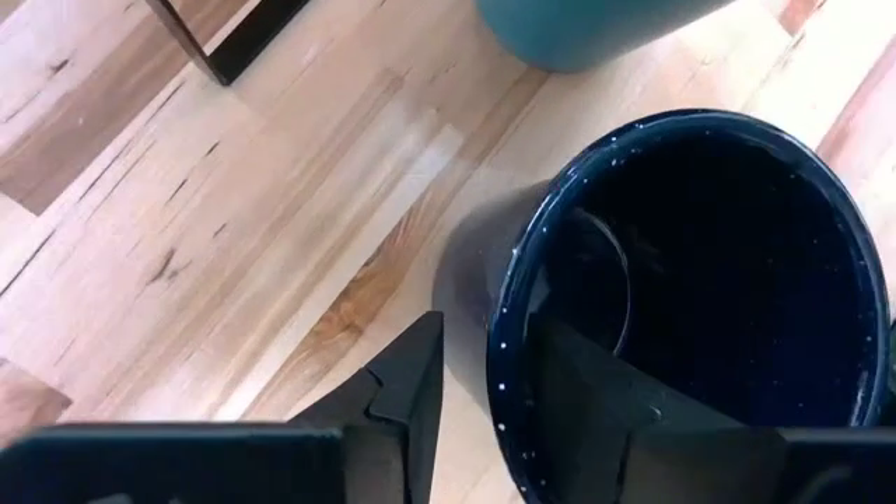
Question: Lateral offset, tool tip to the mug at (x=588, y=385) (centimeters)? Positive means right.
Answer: 1

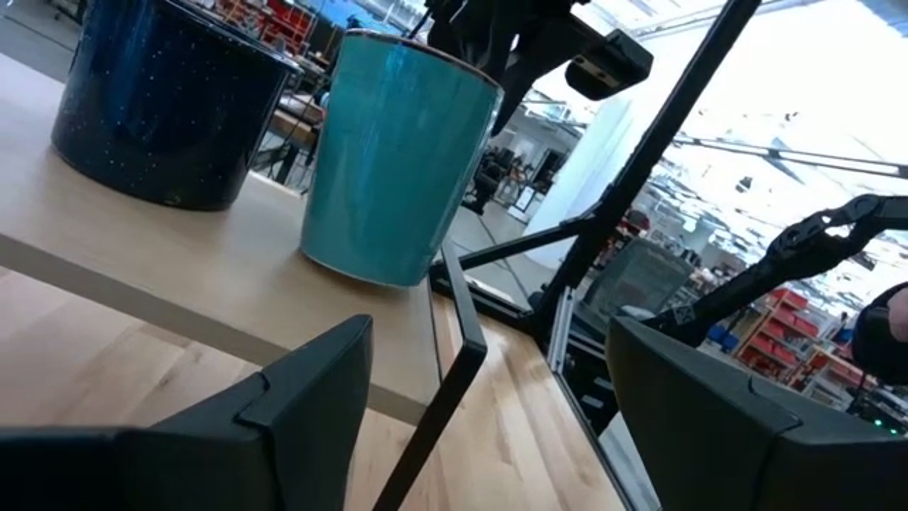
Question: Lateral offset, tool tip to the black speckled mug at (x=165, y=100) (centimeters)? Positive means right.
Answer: -14

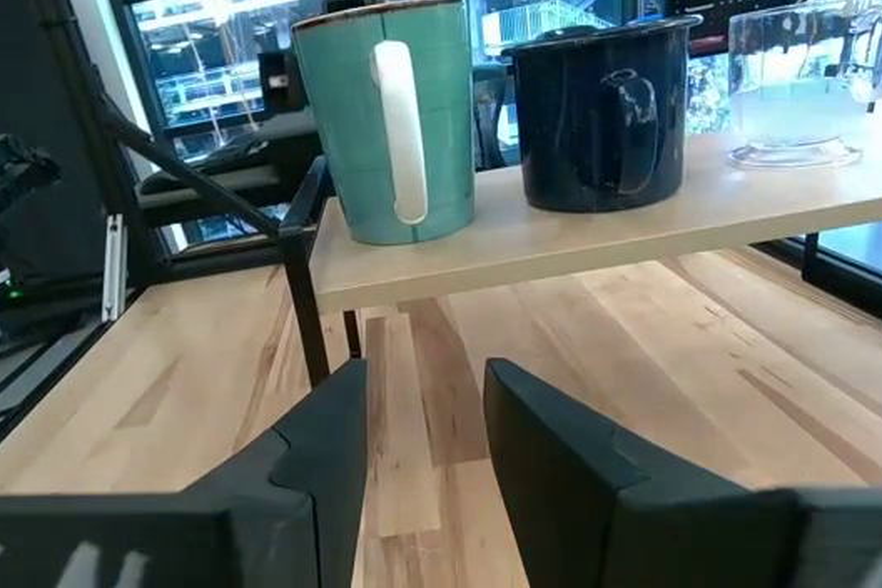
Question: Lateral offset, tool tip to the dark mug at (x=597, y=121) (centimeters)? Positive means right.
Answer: 10

